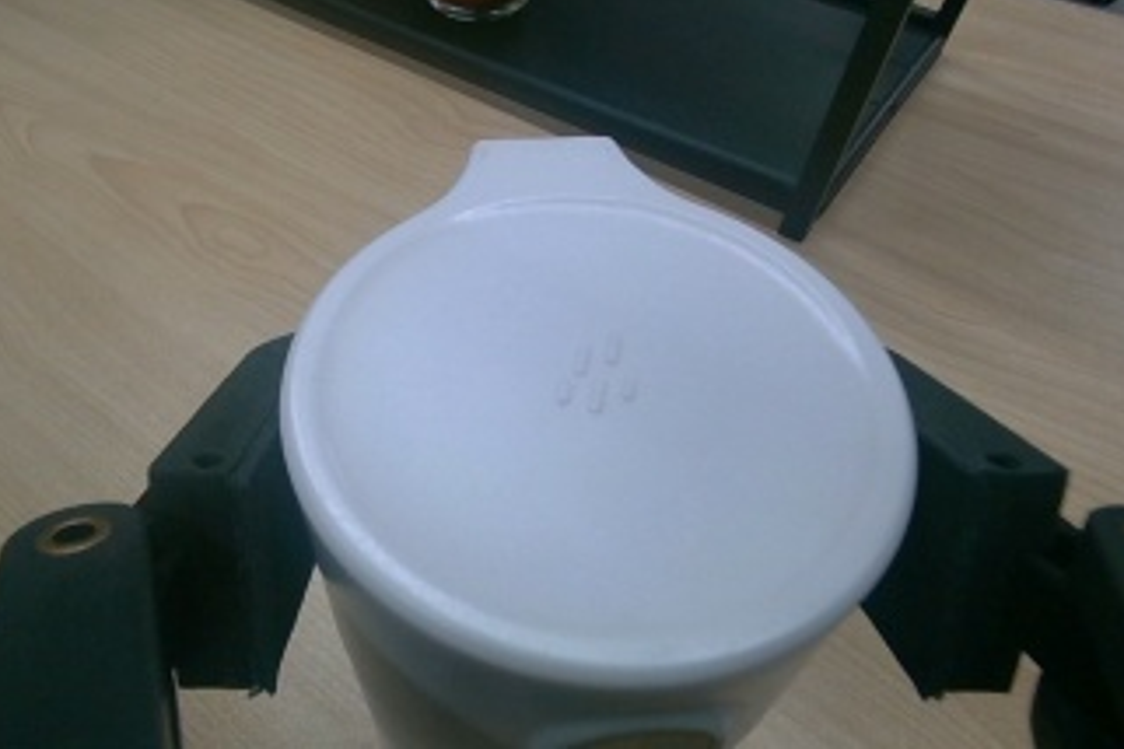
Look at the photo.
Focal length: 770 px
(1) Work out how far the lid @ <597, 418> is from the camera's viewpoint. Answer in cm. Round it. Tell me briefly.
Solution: The distance between the lens and the lid @ <597, 418> is 7 cm.
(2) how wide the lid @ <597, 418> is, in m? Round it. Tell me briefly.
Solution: The real-world width of the lid @ <597, 418> is close to 0.06 m.
